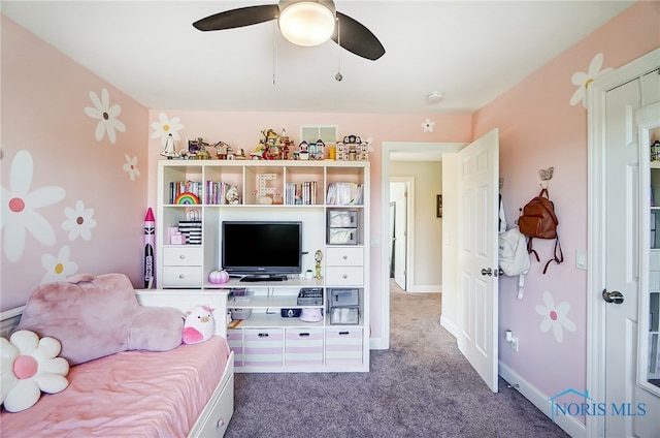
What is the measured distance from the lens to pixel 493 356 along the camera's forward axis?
2.07 m

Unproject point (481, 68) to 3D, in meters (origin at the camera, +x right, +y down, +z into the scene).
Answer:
(1.09, -1.08, 1.94)

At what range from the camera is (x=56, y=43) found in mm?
1693

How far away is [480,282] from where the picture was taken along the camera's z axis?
2291mm

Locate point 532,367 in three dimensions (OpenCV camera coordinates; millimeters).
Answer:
(1484, 1084, 1976)

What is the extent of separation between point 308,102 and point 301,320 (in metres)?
2.00

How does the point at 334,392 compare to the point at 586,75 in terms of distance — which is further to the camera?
the point at 334,392

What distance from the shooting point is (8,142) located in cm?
148

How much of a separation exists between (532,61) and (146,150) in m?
3.30

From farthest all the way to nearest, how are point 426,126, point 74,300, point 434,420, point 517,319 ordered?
point 426,126, point 517,319, point 434,420, point 74,300

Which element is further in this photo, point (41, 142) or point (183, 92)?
point (183, 92)

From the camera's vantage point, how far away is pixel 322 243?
2.74m

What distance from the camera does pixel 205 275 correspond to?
7.91 ft

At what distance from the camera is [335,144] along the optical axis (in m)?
2.58

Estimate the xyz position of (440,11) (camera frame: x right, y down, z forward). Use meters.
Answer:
(0.58, -1.08, 1.41)

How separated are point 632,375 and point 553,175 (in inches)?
46.3

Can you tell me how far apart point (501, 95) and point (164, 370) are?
10.3ft

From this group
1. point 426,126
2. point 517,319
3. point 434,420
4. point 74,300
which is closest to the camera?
point 74,300

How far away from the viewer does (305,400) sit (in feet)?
6.61

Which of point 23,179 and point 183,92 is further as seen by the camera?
point 183,92

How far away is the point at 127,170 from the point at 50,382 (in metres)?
1.73

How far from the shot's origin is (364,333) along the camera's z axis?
2379mm

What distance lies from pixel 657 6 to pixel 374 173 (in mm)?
1929
